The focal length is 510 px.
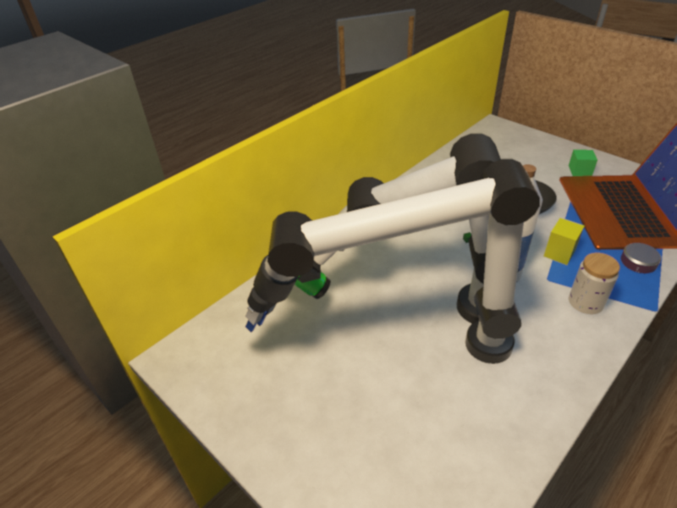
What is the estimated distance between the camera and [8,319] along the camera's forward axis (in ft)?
7.55

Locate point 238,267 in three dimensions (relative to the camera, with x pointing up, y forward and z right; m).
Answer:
(-0.032, 1.271, -0.248)

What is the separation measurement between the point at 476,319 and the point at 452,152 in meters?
0.40

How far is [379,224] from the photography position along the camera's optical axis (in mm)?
844

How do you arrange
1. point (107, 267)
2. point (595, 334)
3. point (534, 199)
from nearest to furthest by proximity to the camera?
point (534, 199), point (107, 267), point (595, 334)

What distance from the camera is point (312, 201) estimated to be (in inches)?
54.15

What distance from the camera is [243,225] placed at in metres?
1.22

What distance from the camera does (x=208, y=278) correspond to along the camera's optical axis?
47.76 inches

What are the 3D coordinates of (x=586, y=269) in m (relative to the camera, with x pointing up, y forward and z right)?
(-0.034, 1.129, 0.546)

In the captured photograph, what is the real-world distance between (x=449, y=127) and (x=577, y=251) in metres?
0.63

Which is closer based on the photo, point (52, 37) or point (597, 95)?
point (52, 37)

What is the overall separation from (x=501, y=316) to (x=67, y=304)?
4.197ft

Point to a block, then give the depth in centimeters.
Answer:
(563, 240), 128.1 centimeters

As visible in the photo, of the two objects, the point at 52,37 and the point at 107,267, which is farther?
the point at 52,37

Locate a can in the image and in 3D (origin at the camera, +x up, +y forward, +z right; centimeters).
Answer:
(641, 258), at (-1.2, 127.3, 75.0)

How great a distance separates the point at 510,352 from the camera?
109.6 centimetres

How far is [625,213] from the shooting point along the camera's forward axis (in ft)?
4.72

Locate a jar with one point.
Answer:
[594, 283]

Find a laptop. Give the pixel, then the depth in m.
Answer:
[630, 201], 1.479 m

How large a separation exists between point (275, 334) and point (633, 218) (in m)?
1.03

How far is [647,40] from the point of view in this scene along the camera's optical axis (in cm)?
153.9
